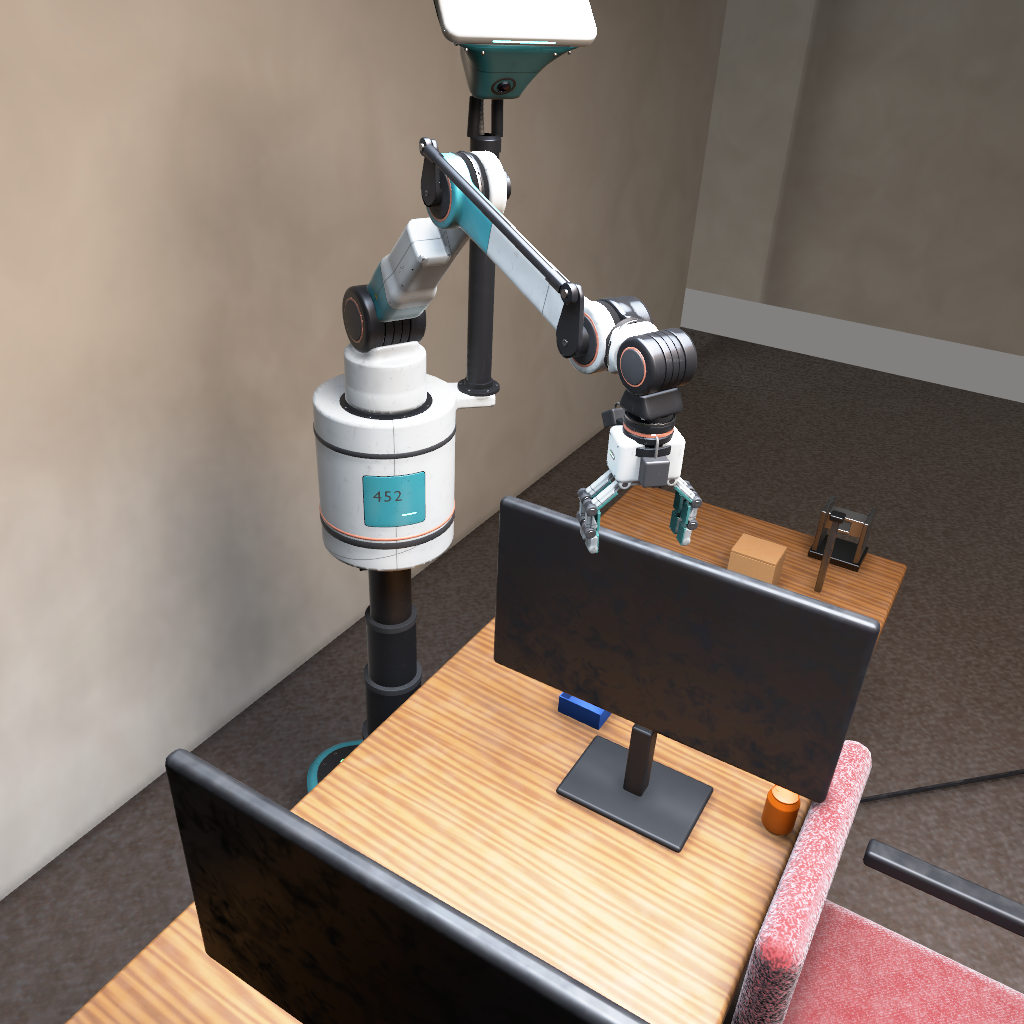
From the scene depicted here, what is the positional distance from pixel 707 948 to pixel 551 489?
9.814 ft

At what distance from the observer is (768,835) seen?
1.669 m

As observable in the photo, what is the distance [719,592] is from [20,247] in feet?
5.159

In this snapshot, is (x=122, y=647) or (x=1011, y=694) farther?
(x=1011, y=694)

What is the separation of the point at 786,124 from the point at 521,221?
3880mm

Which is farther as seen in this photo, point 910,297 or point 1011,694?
point 910,297

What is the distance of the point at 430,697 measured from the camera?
6.395 feet

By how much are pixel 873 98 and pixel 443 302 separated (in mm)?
4463

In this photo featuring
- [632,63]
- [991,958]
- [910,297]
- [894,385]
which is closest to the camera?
[991,958]

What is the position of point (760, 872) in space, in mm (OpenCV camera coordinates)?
(445, 645, 1597)

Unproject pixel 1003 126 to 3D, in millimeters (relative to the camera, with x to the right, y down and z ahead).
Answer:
(3192, -2504, 5797)

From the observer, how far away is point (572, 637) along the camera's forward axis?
1.634 metres

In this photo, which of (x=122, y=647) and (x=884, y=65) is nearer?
(x=122, y=647)

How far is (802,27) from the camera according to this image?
6156 millimetres

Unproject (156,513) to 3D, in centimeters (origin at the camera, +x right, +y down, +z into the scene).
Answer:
(-94.9, 0.4, 238.2)

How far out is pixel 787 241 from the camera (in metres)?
6.803

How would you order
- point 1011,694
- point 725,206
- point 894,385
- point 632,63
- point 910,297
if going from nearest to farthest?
point 1011,694, point 632,63, point 894,385, point 910,297, point 725,206

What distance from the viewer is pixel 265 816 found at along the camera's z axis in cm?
97.1

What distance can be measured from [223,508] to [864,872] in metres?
2.099

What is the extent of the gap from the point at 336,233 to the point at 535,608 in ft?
5.019

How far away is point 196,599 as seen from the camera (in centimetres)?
261.0

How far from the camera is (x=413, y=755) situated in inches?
70.93

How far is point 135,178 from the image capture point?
6.672 ft
